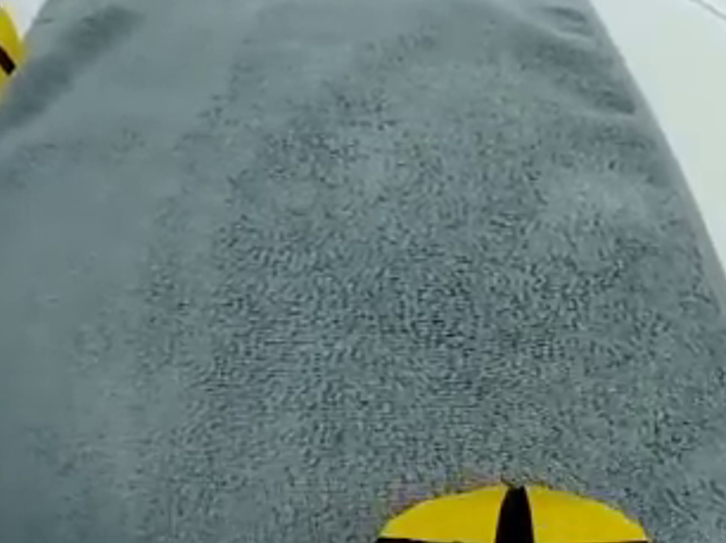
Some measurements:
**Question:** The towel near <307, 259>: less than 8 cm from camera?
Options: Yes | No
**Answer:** No

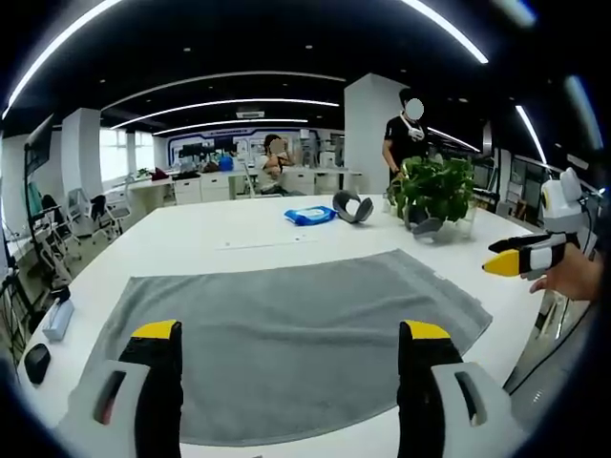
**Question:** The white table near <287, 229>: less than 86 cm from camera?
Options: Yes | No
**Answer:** Yes

